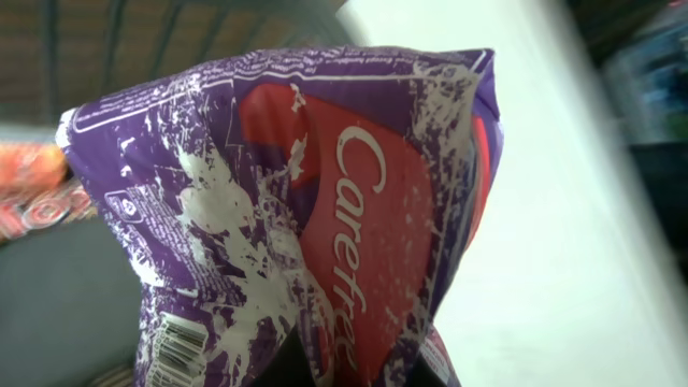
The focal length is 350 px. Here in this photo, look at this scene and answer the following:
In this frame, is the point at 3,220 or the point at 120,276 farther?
the point at 120,276

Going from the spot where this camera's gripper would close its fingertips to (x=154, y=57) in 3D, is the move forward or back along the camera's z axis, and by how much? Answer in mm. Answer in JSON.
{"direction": "forward", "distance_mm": 189}

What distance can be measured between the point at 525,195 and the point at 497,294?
6.93 inches

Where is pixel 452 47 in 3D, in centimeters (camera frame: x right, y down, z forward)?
(15.4, -21.4, 50.9)

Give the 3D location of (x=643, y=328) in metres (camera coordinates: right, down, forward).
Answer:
(0.383, 0.173, 0.447)

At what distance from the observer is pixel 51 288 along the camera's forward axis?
330 millimetres

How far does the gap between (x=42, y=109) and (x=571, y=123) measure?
0.56 meters

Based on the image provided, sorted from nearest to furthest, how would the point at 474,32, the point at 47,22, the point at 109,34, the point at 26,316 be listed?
the point at 47,22 → the point at 109,34 → the point at 26,316 → the point at 474,32

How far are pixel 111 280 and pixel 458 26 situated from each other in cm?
53.9

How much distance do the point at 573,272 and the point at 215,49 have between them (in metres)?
0.52

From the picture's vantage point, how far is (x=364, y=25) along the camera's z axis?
0.59m

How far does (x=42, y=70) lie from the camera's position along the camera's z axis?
25.1cm

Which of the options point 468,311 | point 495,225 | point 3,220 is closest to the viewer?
point 3,220

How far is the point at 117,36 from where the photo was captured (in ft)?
0.82

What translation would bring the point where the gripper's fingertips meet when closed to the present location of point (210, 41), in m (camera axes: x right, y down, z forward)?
(-0.114, -0.162, 0.196)

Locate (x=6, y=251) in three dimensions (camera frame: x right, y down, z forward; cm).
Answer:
(-31.3, 5.2, 31.8)

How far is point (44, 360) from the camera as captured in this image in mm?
313

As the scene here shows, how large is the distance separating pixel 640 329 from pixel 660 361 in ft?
0.15

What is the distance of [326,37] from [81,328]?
0.36 m

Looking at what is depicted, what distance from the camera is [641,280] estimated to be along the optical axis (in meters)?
0.43

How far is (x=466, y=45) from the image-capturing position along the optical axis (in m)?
0.50

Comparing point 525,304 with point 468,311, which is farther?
point 468,311

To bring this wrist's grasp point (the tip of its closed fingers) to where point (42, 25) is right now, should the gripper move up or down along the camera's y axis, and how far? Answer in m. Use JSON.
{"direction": "up", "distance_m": 0.141}

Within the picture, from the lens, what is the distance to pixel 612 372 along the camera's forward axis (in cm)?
48.4

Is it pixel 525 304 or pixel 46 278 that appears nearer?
pixel 46 278

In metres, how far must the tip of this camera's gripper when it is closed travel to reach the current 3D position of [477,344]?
0.62

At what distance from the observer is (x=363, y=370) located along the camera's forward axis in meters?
0.07
